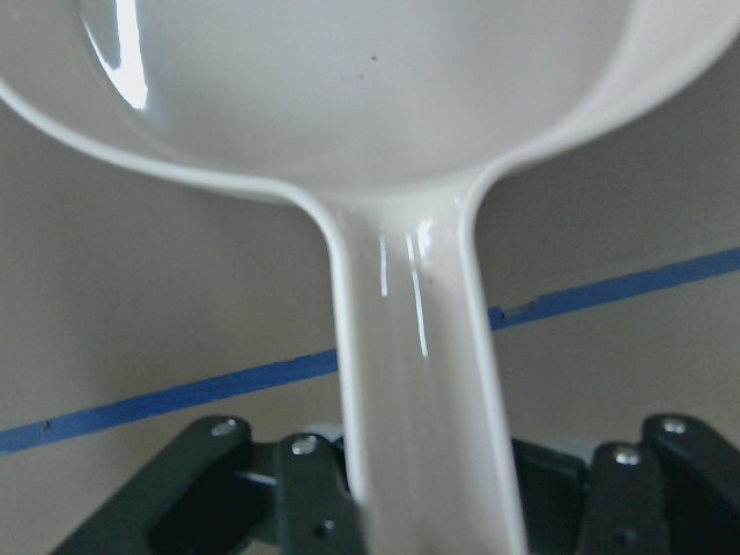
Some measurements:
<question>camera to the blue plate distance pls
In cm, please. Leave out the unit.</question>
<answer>not in this picture</answer>
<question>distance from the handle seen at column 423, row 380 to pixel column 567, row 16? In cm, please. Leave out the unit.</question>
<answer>16.1</answer>
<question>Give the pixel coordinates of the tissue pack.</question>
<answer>tissue pack not found</answer>
